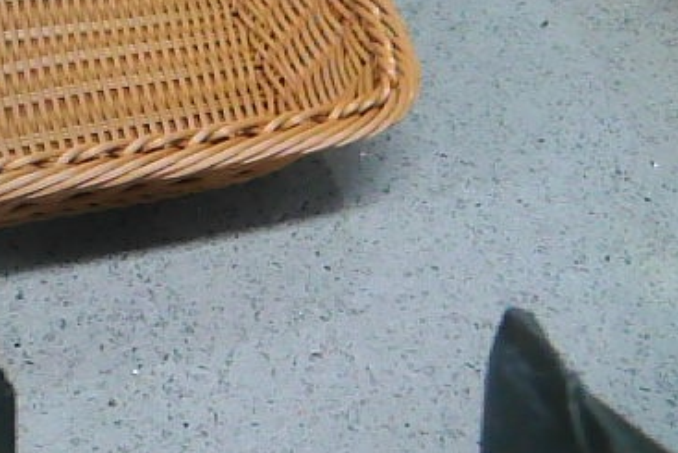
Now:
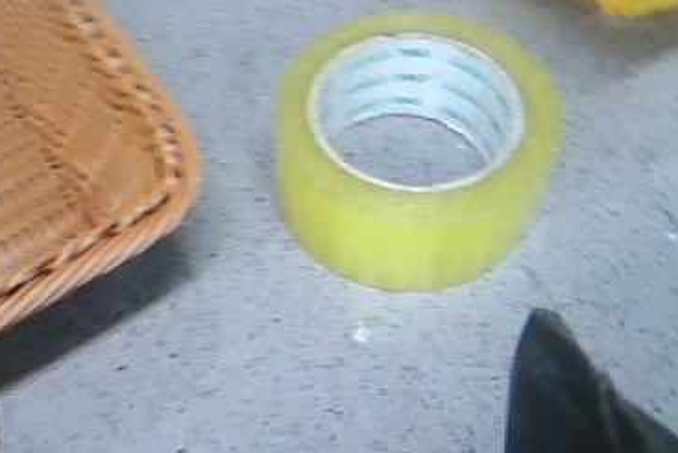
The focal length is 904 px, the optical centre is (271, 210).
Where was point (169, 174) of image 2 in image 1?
[385, 83]
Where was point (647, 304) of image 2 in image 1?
out of view
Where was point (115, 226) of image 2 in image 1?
[323, 115]
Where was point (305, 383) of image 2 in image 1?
[450, 332]
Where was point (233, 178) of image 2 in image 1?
[420, 128]
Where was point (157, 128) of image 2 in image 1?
[384, 40]
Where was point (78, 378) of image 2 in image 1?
[232, 260]
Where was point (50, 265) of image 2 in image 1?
[258, 130]
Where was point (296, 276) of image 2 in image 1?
[462, 233]
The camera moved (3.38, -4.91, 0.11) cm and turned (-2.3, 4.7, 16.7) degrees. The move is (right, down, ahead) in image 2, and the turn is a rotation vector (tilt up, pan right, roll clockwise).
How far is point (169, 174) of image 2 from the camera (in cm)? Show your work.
In image 1: (385, 83)
Lens distortion: small
With the camera's turn undone = (385, 83) rotated by (2.3, -4.7, -16.7) degrees = (265, 30)
Shift in y = 30 - 174 = -144 px
Pixels from centre = 30 - 210 = -180 px
Depth = (focal length · move down - pixels from centre · move ahead) / shift = (904 · (-4.91) - (-180) · 0.11) / (-144) = (-4438.64 - (-19.8)) / (-144) = -4418.84 / (-144) = 30.7 cm
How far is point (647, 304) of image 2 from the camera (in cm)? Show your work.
In image 1: out of view, so can't triangulate
Depth by eye ≈ 34.8 cm
